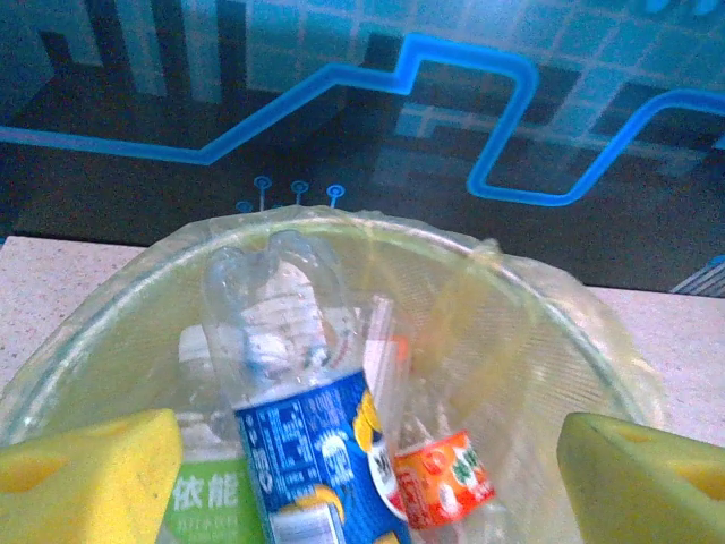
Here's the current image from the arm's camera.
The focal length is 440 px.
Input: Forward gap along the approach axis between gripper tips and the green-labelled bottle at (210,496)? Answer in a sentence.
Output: The fingertips would draw even with the green-labelled bottle at (210,496) after a forward move of 5.0 cm.
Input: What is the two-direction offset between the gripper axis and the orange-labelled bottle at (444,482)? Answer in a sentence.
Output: The sideways and vertical offset from the gripper's axis to the orange-labelled bottle at (444,482) is 4.4 cm to the right and 14.9 cm down.
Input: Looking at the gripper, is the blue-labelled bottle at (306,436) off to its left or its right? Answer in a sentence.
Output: Measured against the claw, the blue-labelled bottle at (306,436) lies left.
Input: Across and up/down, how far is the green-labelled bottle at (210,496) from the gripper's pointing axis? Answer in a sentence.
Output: Aligning the claw with the green-labelled bottle at (210,496) in the gripper's own frame takes 6.5 cm to the left and 9.2 cm down.
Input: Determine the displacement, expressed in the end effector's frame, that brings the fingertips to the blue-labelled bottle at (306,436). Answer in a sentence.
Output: Measured from the fingertips in the gripper's frame, the blue-labelled bottle at (306,436) lies 2.2 cm to the left, 5.0 cm down and 4.5 cm forward.
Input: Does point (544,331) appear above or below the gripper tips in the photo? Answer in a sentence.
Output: Point (544,331) appears above the gripper tips in the photo.
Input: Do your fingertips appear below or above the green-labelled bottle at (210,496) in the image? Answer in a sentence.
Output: The fingertips appear above the green-labelled bottle at (210,496) in the image.
